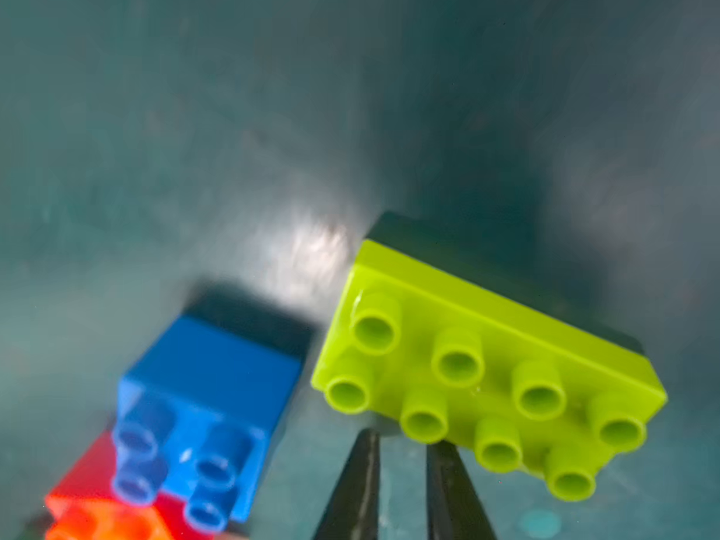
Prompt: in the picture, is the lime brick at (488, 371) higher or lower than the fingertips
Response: higher

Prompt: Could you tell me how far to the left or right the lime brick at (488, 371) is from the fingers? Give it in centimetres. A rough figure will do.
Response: right by 2

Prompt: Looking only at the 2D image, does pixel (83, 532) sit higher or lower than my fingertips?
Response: lower

